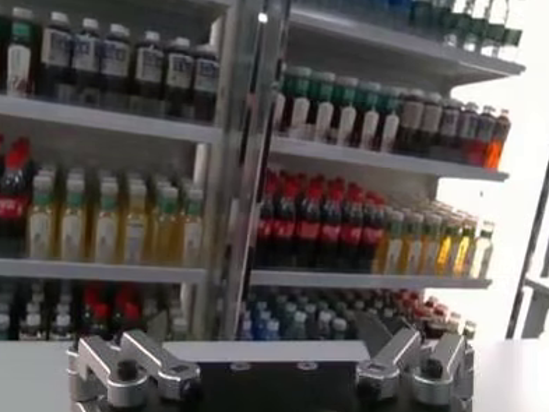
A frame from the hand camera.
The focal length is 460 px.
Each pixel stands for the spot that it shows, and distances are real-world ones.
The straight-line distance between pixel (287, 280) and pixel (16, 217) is 70.0 cm.
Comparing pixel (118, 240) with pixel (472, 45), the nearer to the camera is pixel (118, 240).
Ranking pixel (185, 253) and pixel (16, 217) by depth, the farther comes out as pixel (185, 253).
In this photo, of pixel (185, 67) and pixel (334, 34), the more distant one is pixel (334, 34).
